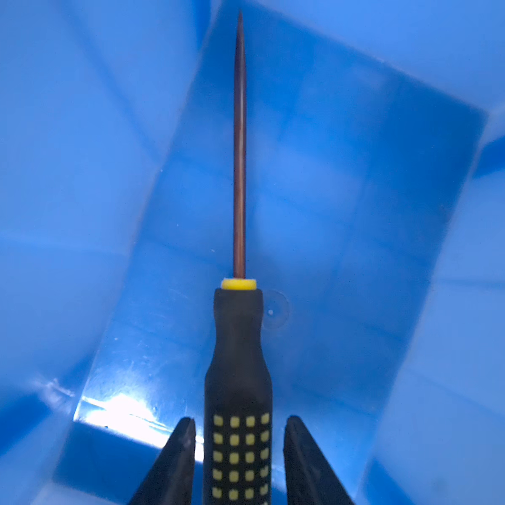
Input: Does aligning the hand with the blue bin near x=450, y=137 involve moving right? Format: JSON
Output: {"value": true}
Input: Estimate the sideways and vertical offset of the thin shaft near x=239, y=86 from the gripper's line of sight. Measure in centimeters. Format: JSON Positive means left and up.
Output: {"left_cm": 0.2, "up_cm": 9.5}
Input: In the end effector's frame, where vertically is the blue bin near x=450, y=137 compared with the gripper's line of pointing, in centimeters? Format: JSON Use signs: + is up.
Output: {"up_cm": 7.7}
